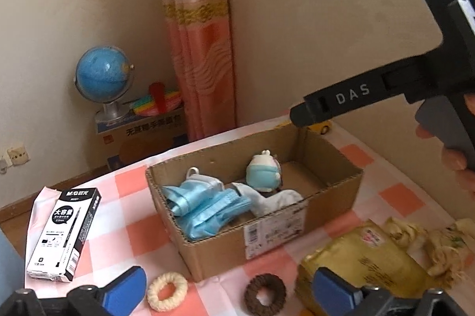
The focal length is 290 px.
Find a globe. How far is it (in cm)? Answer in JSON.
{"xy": [103, 70], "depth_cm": 84.4}
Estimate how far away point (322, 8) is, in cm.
42.9
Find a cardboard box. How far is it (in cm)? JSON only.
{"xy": [315, 168], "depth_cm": 40.3}
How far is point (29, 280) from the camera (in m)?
0.308
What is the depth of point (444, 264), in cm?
25.0
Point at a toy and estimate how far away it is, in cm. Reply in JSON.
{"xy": [263, 170], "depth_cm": 36.0}
